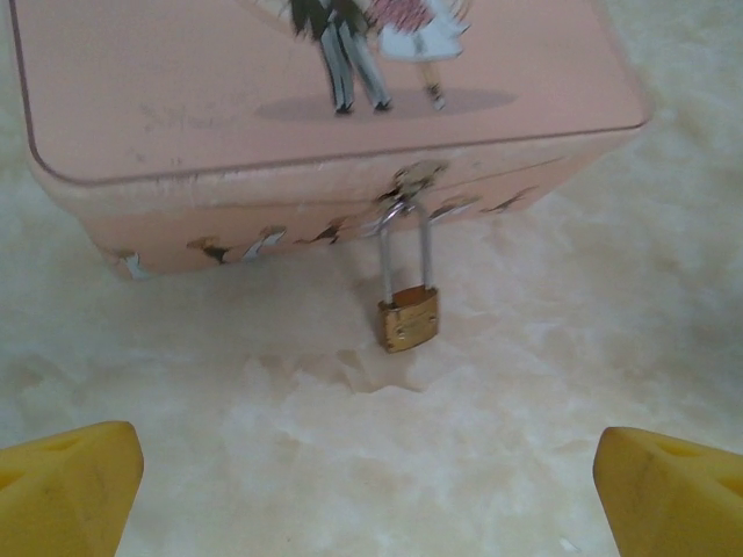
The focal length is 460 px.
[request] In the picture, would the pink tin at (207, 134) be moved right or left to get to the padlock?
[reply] Right
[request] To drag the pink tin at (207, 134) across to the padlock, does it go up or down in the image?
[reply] Down
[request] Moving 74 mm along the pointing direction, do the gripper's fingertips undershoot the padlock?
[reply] Yep
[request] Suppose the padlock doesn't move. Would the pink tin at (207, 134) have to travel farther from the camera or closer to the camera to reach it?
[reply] Farther
